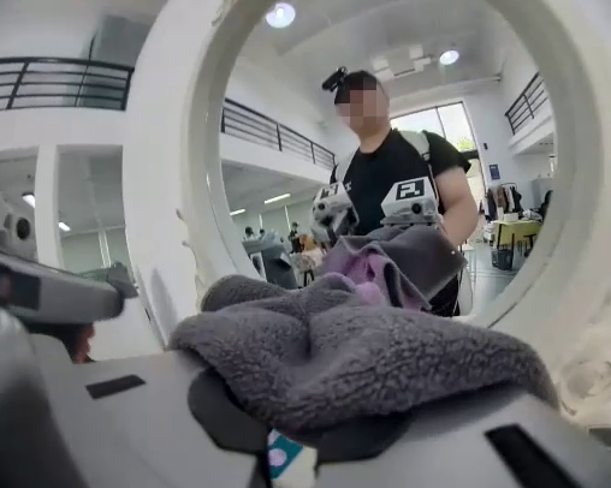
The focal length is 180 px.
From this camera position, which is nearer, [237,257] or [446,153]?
[237,257]

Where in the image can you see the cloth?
(339, 345)

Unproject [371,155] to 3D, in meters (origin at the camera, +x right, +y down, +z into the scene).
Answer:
(0.206, -0.276, 0.516)

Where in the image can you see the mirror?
[399, 89]

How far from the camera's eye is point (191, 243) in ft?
0.951

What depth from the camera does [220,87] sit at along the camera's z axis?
0.829 feet

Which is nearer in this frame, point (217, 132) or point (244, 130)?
point (217, 132)

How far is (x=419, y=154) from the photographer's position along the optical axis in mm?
442

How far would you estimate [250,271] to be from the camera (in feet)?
0.933

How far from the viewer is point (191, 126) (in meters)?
0.247

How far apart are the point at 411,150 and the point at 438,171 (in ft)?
0.317

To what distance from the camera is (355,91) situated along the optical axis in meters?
0.452

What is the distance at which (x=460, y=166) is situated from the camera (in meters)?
0.406

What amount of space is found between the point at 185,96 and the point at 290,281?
42.66 inches

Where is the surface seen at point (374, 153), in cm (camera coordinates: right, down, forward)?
(21.5, -28.1, 50.7)

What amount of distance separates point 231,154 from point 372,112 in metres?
2.856

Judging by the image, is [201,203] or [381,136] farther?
[381,136]

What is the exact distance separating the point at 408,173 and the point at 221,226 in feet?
1.590

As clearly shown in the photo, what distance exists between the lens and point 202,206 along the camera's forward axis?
0.268m
